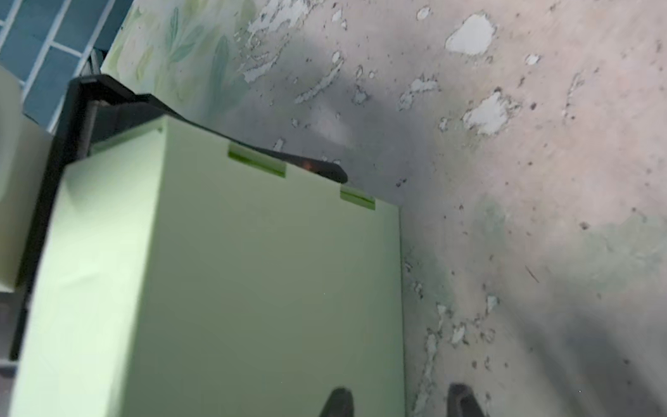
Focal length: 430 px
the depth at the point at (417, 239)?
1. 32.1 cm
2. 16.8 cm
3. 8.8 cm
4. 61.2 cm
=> 2
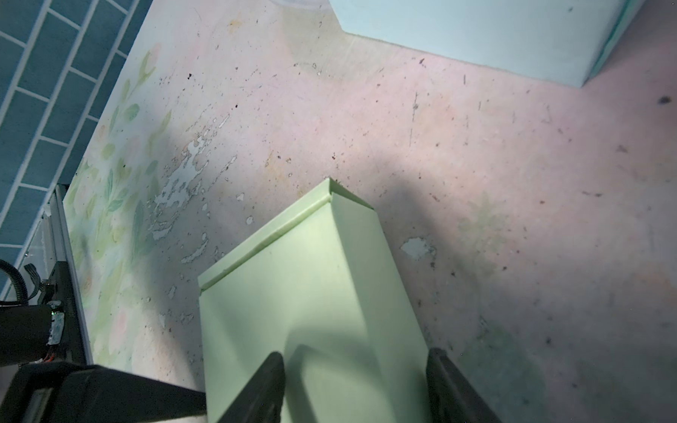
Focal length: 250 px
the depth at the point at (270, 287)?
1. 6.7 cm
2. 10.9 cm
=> 2
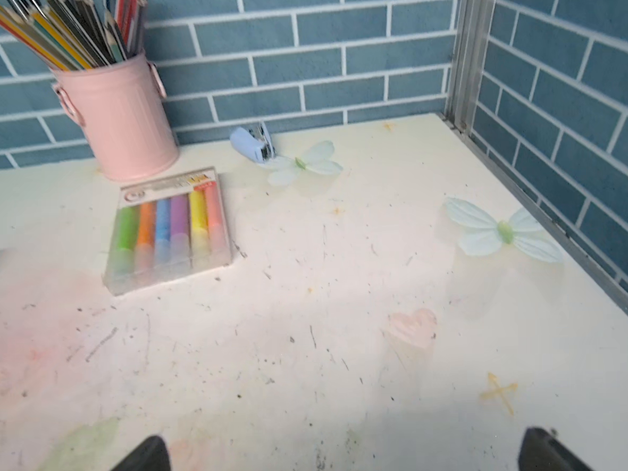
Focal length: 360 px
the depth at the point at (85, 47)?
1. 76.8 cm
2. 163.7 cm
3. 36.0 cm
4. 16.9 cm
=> 3
